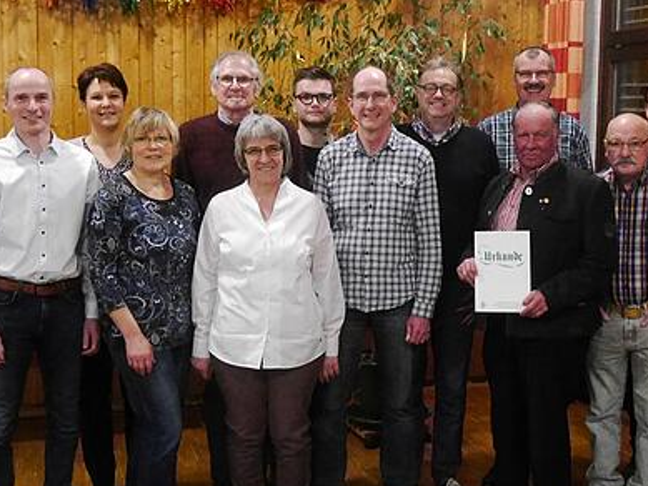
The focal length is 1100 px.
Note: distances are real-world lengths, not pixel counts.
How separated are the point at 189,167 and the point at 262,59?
5.80 ft

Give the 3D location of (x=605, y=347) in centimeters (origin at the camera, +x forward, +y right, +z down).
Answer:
(380, 99, 37)

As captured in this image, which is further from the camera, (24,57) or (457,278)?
(24,57)

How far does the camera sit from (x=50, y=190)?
3.53m

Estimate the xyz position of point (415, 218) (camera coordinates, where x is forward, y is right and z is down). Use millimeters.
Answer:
(3760, 314, -83)

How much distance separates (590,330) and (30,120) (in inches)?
75.2

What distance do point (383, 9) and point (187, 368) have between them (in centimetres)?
286

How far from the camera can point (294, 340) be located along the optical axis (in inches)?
137

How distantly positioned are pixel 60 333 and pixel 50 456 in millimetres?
472

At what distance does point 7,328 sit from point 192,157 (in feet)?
3.08

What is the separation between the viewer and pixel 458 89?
3.98 metres

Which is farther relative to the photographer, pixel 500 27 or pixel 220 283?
pixel 500 27

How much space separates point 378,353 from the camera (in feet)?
12.7

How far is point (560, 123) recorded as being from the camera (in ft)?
13.7

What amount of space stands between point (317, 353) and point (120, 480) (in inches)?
56.4

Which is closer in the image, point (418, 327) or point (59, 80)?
point (418, 327)

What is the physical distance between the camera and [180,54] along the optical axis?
569cm

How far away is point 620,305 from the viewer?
3762mm

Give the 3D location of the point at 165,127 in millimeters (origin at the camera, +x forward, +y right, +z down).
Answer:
(3501, -486, -358)

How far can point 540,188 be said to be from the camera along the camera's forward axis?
142 inches

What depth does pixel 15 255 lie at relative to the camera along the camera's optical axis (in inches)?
137
